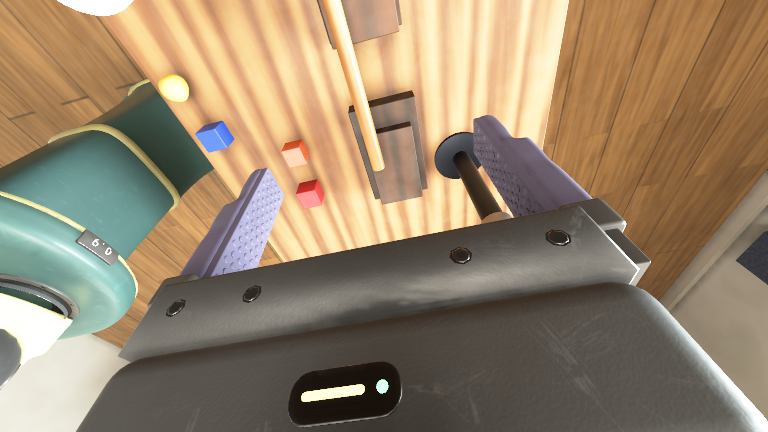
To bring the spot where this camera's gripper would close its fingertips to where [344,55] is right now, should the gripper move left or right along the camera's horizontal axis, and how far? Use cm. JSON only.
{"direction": "left", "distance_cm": 4.8}

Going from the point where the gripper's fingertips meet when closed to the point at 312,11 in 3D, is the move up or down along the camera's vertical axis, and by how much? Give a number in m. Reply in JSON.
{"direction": "up", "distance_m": 0.282}

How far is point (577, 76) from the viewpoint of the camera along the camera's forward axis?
4.051ft

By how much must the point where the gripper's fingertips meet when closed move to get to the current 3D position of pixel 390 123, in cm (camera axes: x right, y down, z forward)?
(1.9, -13.7, 34.4)

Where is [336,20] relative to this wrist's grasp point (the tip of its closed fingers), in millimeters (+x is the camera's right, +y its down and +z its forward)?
(-55, -223, 203)

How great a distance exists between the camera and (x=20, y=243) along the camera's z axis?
1.195 feet

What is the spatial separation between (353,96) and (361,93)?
13 mm

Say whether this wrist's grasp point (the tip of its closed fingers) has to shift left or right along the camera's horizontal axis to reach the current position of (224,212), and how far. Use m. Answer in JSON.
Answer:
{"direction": "left", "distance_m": 0.065}

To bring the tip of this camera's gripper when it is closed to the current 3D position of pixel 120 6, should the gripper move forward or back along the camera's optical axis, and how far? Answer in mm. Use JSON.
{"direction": "forward", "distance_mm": 83}

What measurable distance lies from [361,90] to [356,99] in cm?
1.5

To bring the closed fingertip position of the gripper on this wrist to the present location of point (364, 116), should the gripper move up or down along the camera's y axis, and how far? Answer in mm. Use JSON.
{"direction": "up", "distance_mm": 129}

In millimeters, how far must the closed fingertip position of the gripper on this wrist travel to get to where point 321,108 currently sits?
415

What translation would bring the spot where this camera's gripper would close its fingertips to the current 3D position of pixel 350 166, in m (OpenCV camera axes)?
(-0.066, -0.078, 0.446)

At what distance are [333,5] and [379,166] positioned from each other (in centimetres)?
24.0

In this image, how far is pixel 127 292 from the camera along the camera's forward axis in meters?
0.48

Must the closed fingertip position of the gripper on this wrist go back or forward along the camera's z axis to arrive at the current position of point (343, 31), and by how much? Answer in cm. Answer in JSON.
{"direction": "forward", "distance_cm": 21.2}

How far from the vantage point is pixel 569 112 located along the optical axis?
1343 mm

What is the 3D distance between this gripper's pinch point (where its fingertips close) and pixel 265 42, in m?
0.42

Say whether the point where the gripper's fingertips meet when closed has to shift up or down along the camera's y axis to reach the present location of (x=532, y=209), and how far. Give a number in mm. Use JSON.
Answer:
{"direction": "down", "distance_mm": 29}

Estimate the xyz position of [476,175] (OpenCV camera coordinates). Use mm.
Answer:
(170, -75, 499)
